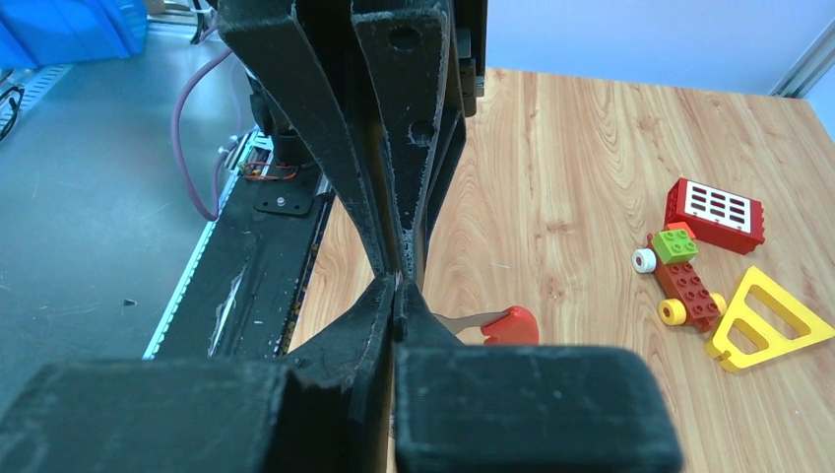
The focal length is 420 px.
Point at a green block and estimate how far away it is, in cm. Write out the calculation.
Pixel: (674, 245)
Opposite edges: (658, 254), (689, 238)
Apparent size = sqrt((689 - 658)**2 + (254 - 238)**2) = 35 px
Physical size ~ 3.9 cm
Distance = focal length * physical size / apparent size = 420 * 3.9 / 35 = 46.8 cm
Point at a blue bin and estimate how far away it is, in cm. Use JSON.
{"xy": [56, 32], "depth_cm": 64.2}
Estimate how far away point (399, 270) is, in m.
0.17
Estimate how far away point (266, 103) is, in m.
0.47
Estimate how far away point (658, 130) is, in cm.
63.3
